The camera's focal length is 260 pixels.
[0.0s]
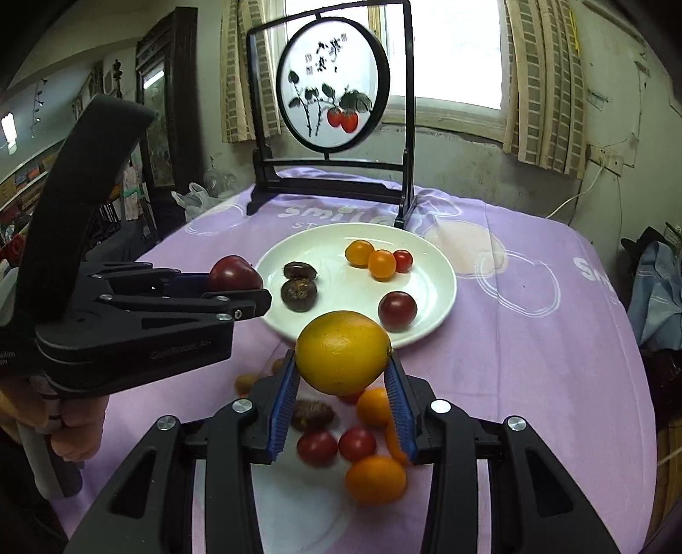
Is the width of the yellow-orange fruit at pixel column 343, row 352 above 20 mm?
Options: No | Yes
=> Yes
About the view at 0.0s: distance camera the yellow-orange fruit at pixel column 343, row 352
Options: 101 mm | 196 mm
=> 101 mm
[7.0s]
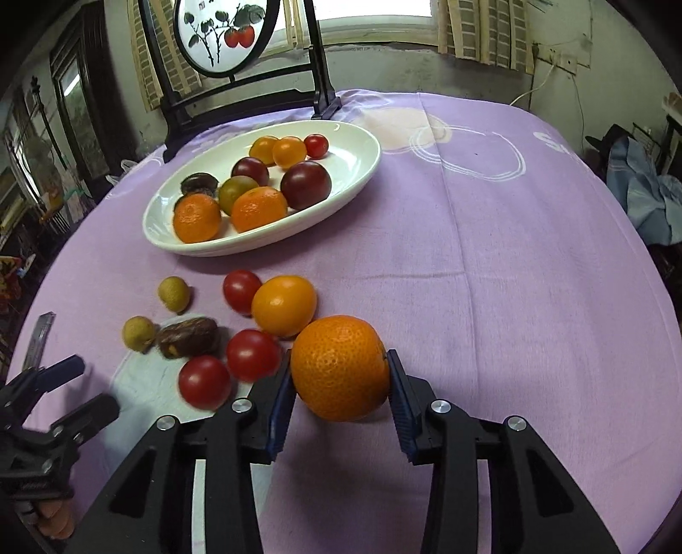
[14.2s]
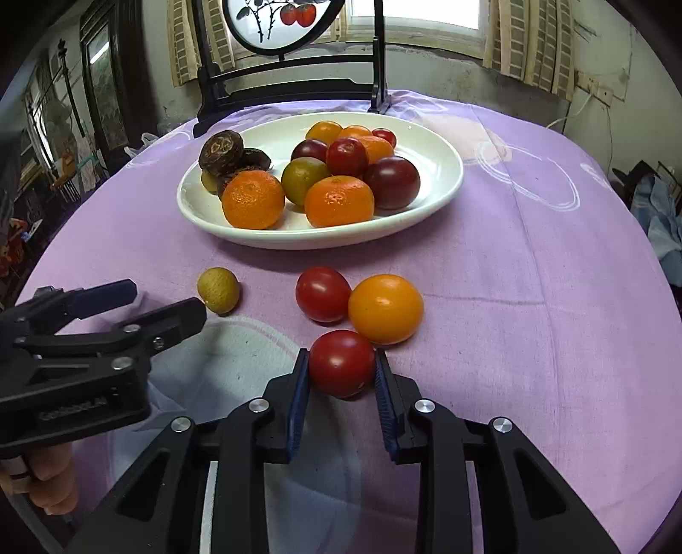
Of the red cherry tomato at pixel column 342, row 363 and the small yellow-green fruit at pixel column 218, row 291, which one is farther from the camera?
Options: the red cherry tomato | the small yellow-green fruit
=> the small yellow-green fruit
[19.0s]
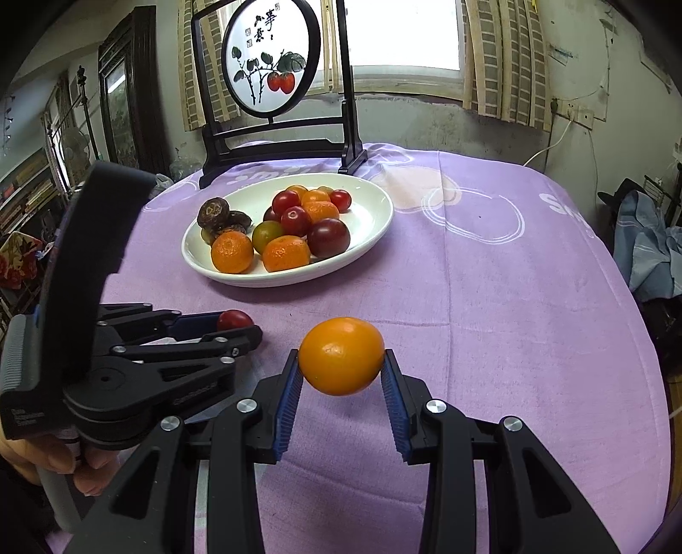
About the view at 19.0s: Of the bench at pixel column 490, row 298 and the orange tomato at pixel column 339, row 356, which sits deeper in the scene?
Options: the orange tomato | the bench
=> the bench
